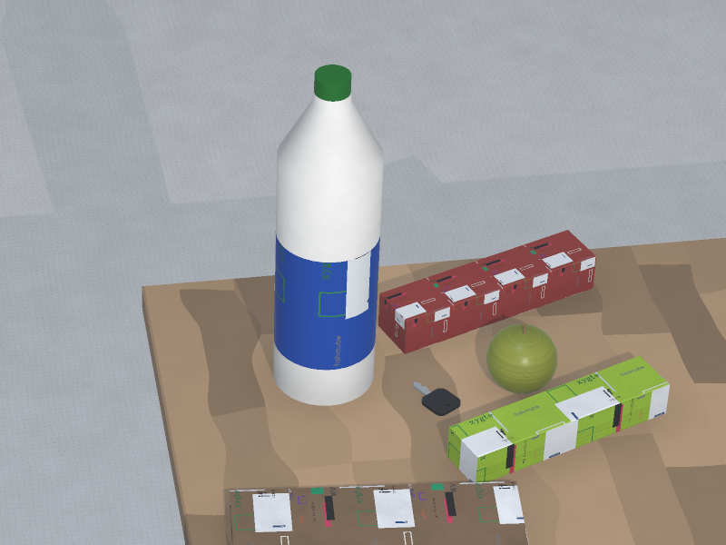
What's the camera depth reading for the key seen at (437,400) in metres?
About 2.25 m.
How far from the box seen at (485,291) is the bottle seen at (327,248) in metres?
About 0.23 m.
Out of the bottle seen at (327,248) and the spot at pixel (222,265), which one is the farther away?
The spot at pixel (222,265).
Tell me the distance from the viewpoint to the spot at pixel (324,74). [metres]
About 2.09 m.
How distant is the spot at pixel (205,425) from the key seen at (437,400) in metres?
About 0.20 m.
